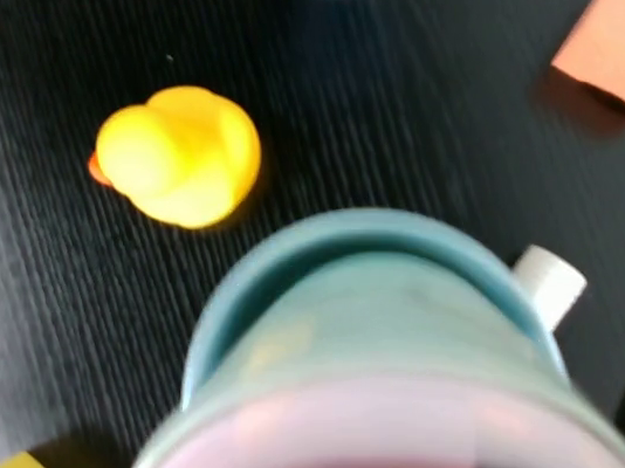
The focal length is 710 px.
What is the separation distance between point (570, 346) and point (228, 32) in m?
0.16

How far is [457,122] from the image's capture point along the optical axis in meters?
0.25

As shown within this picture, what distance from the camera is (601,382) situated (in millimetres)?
241

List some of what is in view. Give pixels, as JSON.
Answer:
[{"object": "pink cup", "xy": [389, 446]}, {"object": "green cup", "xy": [389, 328]}]

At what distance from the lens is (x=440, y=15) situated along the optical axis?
0.25 m

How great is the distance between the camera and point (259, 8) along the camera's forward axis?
25.8 cm

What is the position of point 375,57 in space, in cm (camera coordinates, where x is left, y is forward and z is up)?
(-2.2, 25.4, 6.3)

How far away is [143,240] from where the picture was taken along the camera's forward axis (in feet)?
0.84

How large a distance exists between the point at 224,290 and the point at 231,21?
9.8cm

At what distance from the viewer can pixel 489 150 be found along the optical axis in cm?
25.0

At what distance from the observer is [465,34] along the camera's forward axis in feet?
0.83

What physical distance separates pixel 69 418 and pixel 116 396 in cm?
1.9

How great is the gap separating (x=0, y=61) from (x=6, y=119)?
0.076ft

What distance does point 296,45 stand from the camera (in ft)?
0.84

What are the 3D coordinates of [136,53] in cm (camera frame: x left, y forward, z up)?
(6.5, 25.9, 6.7)
